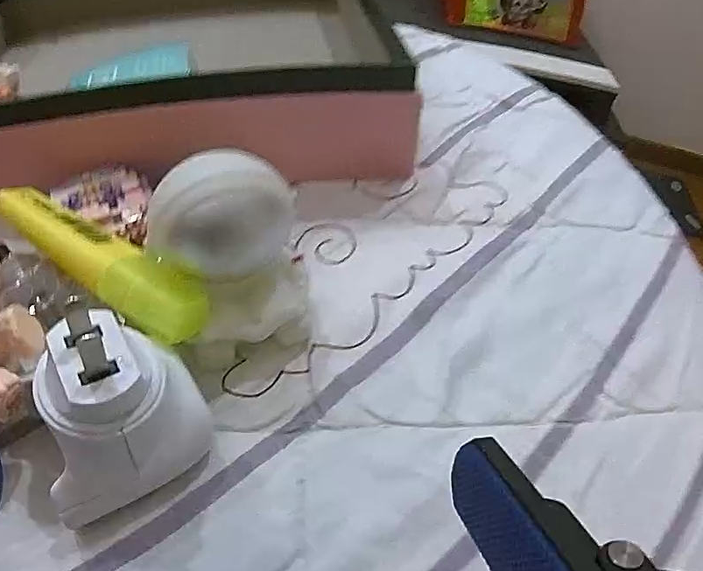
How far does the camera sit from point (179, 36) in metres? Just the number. 0.35
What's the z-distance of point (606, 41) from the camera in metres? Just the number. 1.32
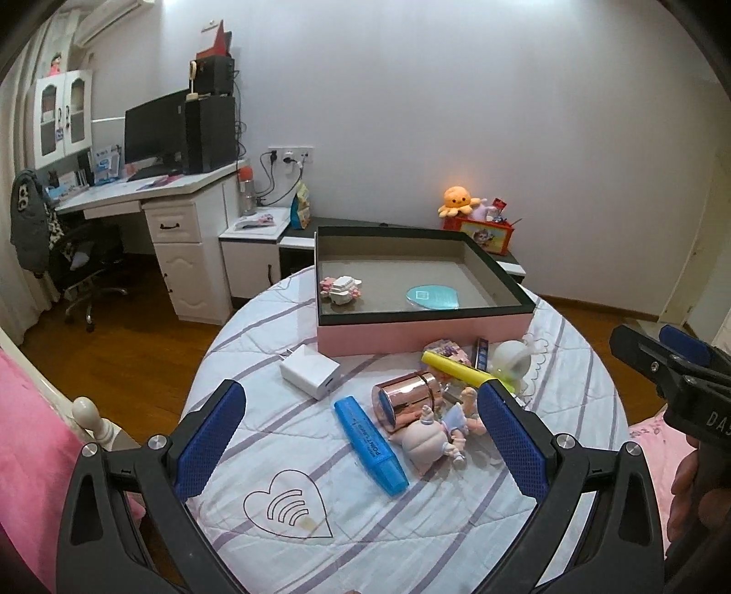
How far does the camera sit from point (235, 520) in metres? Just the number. 0.15
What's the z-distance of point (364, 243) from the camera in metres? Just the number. 0.49
